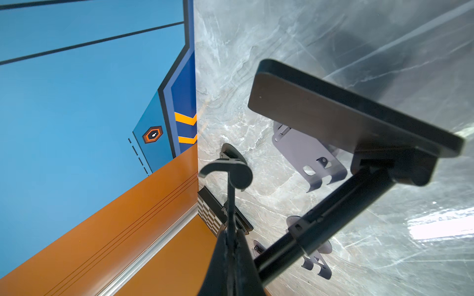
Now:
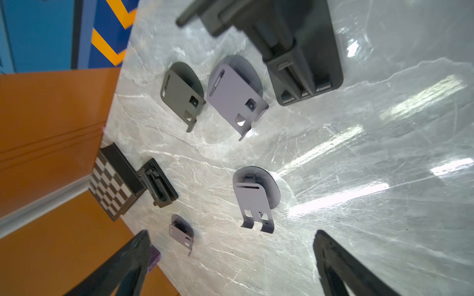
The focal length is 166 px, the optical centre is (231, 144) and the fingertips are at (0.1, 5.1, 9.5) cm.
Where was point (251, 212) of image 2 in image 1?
[308, 255]
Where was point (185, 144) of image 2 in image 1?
[246, 193]
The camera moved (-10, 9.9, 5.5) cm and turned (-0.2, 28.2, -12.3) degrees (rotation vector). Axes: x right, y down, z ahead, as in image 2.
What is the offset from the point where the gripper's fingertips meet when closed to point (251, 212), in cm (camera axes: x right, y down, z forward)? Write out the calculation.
In image 1: (308, 255)
Lens distortion: small
Corrected for the turn = (308, 255) rotated by (0.2, -28.2, 12.3) degrees = (199, 252)
Disparity in x = 199 - 251 = -52 px
Pixels from centre = 199 - 231 = -32 px
Depth = (focal length * move right - pixels from centre * move ahead) / disparity = (166 * (-10) - (-32) * 5.5) / (-52) = (-1660 - (-176)) / (-52) = -1484 / (-52) = 28.5 cm
Right of the camera ≈ 3.3 cm
Down from the camera ≈ 10.9 cm
From the fingertips = (right, down, depth) - fingertips = (3.3, 10.9, 28.5) - (0.1, 5.1, 9.5) = (3.2, 5.8, 19.0) cm
Between the fingers? no
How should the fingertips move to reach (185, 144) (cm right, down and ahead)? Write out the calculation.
In image 1: (246, 193)
Lens distortion: small, but non-square pixels can throw off triangulation
Depth by eye ≈ 33.9 cm
Right of the camera = (x - centre x) * depth / focal length = (185 - 231) * 33.9 / 166 = -9.4 cm
Down from the camera = (y - centre y) * depth / focal length = (144 - 144) * 33.9 / 166 = 0.0 cm
From the fingertips = (right, down, depth) - fingertips = (-9.4, 0.0, 33.9) - (0.1, 5.1, 9.5) = (-9.5, -5.1, 24.4) cm
Between the fingers? no
